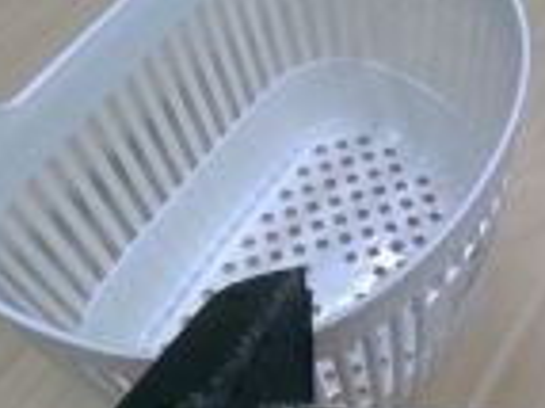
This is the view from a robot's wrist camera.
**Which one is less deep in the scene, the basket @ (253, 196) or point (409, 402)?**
Point (409, 402) is closer to the camera.

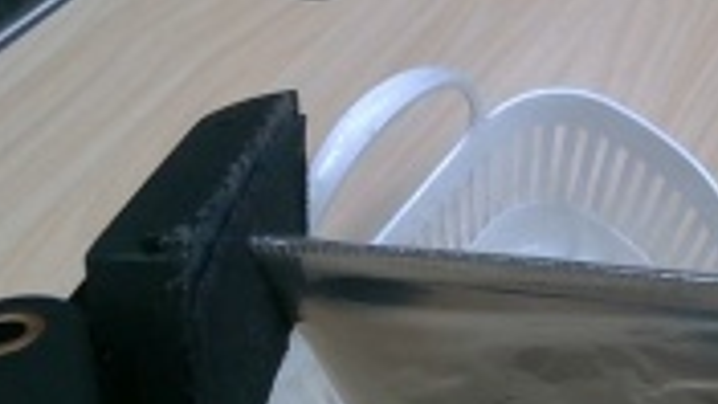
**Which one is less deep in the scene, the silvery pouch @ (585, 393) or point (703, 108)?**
The silvery pouch @ (585, 393) is closer to the camera.

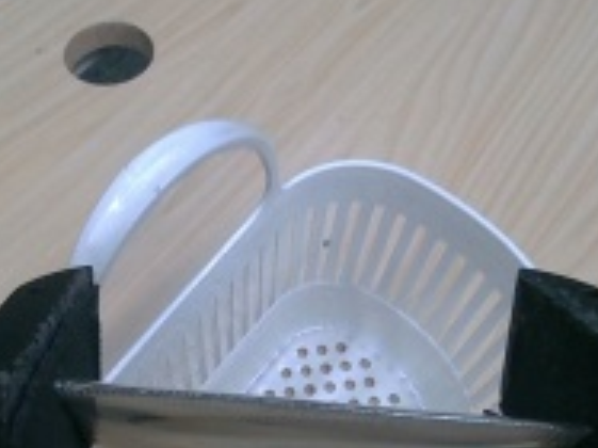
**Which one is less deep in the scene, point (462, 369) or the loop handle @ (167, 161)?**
The loop handle @ (167, 161) is closer to the camera.

